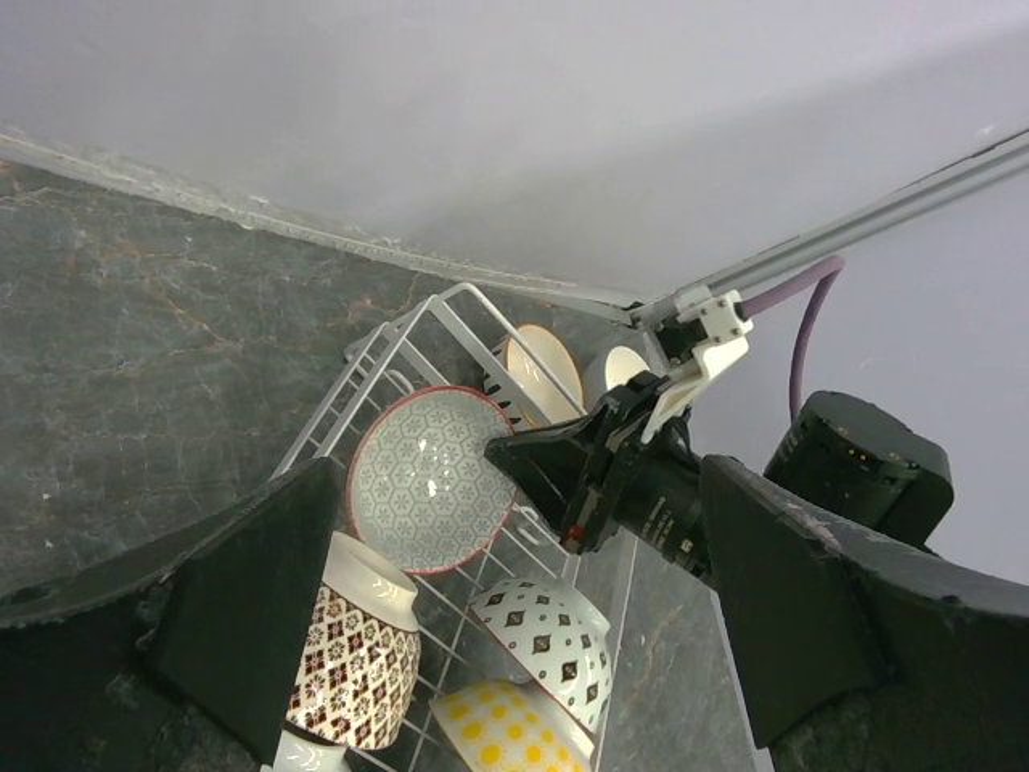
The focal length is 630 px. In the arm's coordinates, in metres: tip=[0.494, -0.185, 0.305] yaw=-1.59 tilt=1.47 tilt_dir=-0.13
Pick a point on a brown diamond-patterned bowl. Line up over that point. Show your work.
Brown diamond-patterned bowl: pixel (362, 650)
Spot straight below the gripper: (108, 622)
Gap right in the picture ≈ 0.063 m
Gap up in the picture ≈ -0.020 m
Picture right, in the arm's axes = (cos(yaw), sin(yaw)) = (cos(-1.59), sin(-1.59)) = (-0.019, -1.000)
Picture up, in the arm's axes = (-sin(yaw), cos(yaw)) = (1.000, -0.019)
Move = gap right × picture right + gap up × picture up = 0.063 × (-0.019, -1.000) + (-0.020) × (1.000, -0.019) = (-0.021, -0.063) m
Target = tip + move = (0.494, -0.185) + (-0.021, -0.063) = (0.473, -0.248) m
Distance to move = √((-0.021)² + (-0.063)²) = 0.066 m
Lined up already (within 0.02 m)? 0.066 ≥ 0.02, so no
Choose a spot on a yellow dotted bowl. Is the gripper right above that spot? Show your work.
Yellow dotted bowl: pixel (505, 727)
Spot straight below the gripper: (108, 622)
Gap right in the picture ≈ 0.175 m
Gap up in the picture ≈ -0.046 m
Picture right, in the arm's axes = (cos(yaw), sin(yaw)) = (cos(-1.59), sin(-1.59)) = (-0.019, -1.000)
Picture up, in the arm's axes = (-sin(yaw), cos(yaw)) = (1.000, -0.019)
Move = gap right × picture right + gap up × picture up = 0.175 × (-0.019, -1.000) + (-0.046) × (1.000, -0.019) = (-0.049, -0.174) m
Target = tip + move = (0.494, -0.185) + (-0.049, -0.174) = (0.445, -0.359) m
Distance to move = √((-0.049)² + (-0.174)²) = 0.181 m
Lined up (within 0.02 m)? 0.181 ≥ 0.02, so no
